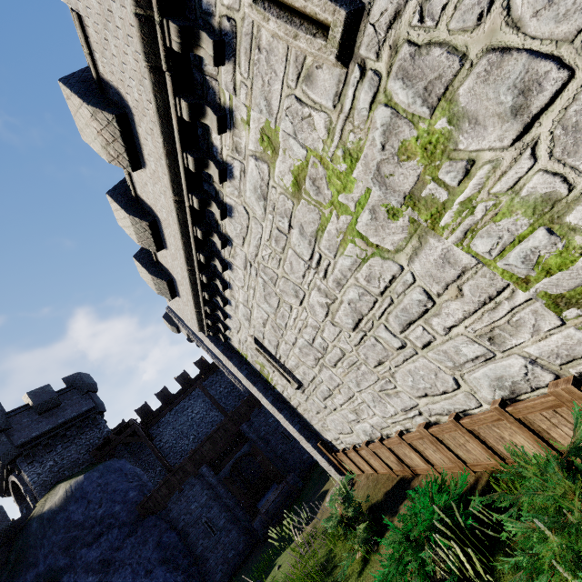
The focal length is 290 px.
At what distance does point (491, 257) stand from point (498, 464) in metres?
3.78

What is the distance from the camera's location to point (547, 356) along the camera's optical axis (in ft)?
11.5

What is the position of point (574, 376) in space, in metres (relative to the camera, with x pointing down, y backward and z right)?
(0.97, -3.32, 3.23)

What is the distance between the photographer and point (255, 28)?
3625 mm

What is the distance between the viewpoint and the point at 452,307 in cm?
401

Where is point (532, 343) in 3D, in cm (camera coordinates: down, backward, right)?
(63, -353, 293)

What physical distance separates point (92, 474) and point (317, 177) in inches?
823

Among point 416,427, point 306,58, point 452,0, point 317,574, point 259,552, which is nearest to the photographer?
point 452,0

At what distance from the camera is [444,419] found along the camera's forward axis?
5523mm

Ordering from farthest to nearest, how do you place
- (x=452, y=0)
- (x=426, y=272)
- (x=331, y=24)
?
(x=426, y=272)
(x=331, y=24)
(x=452, y=0)

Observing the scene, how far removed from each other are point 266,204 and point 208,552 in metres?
18.1

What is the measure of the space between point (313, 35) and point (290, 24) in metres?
0.34

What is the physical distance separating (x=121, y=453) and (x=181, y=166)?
2303cm

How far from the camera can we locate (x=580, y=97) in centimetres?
219

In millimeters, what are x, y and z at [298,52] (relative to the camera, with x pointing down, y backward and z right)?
(-2813, -3430, 91)

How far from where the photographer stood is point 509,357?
3.85 m

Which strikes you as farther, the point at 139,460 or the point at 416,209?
the point at 139,460

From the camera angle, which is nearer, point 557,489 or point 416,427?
point 557,489

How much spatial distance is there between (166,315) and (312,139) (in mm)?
26383

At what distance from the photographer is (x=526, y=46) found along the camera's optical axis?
2.23m

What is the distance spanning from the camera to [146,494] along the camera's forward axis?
1641cm

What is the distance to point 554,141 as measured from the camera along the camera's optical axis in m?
2.41

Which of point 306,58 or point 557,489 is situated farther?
point 306,58
